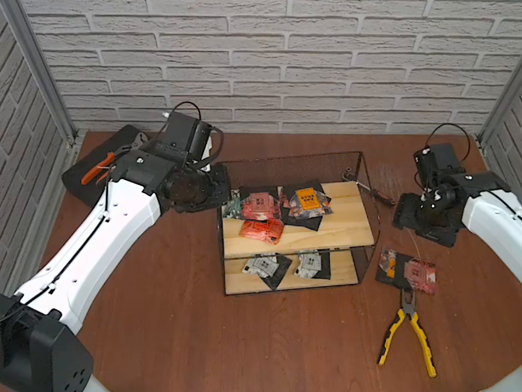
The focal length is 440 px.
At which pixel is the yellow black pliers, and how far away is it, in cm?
(407, 296), 92.3 cm
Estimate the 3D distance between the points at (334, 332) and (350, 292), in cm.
9.6
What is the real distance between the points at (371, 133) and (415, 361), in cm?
63.3
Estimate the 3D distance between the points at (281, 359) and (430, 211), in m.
0.403
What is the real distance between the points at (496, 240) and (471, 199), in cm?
6.3
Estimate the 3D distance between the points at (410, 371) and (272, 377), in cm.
26.7
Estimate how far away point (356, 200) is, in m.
0.882
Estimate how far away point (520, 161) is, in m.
1.113
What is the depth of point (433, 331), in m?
0.884
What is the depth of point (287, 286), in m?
0.941
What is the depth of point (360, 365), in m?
0.845
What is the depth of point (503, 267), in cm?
97.9
